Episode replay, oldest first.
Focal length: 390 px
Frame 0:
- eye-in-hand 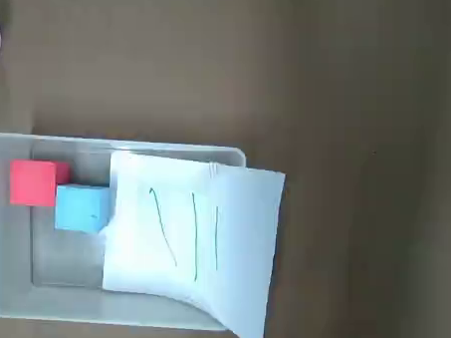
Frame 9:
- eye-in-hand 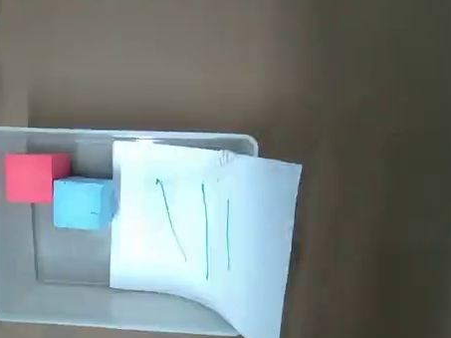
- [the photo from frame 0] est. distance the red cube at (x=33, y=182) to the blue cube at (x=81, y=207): 72 mm.
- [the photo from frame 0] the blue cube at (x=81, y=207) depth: 528 mm.
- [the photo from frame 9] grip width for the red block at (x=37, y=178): 66 mm.
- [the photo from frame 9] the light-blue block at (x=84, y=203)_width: 76 mm.
